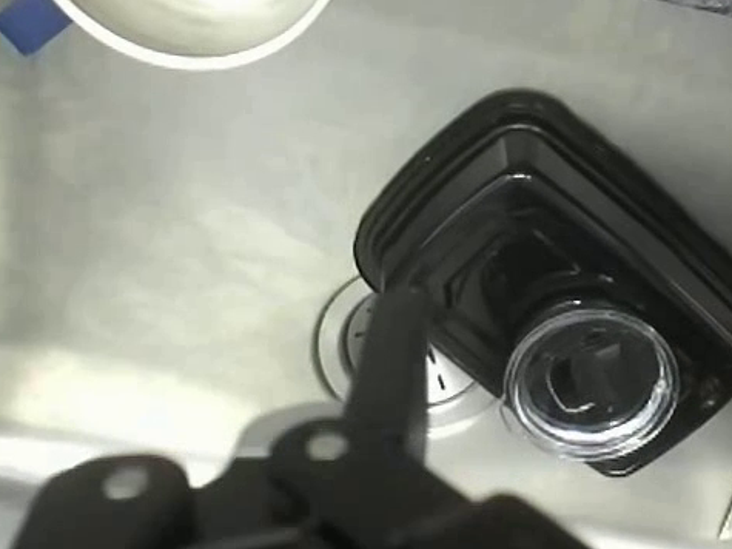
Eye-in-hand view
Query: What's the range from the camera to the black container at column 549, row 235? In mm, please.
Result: approximately 550 mm
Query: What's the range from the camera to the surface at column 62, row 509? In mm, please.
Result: approximately 110 mm
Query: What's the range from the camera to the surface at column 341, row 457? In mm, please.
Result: approximately 116 mm
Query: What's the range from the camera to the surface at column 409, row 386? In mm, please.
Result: approximately 132 mm
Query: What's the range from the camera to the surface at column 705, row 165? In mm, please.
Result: approximately 563 mm
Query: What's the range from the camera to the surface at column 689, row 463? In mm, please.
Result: approximately 663 mm
